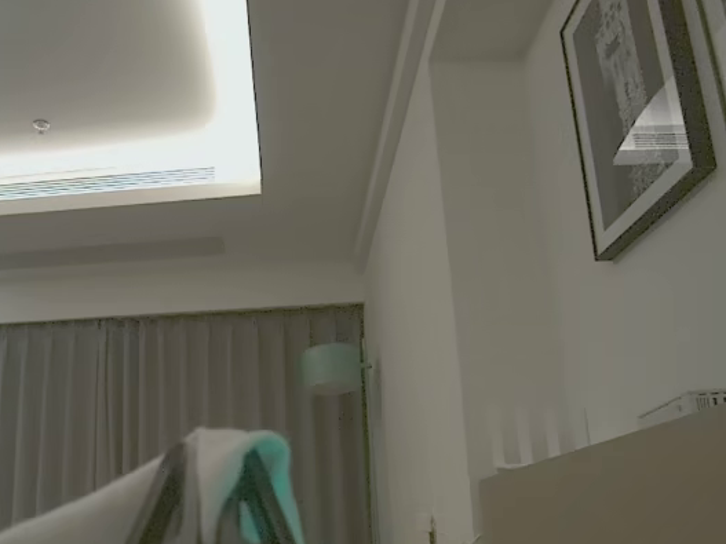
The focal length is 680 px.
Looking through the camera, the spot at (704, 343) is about one hundred forty centimetres away.
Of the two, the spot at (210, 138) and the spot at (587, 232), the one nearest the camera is the spot at (587, 232).
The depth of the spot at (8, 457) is three hundred fifty-nine centimetres.
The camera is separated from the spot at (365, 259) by four hundred two centimetres.
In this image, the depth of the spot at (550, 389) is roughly one hundred ninety-eight centimetres.
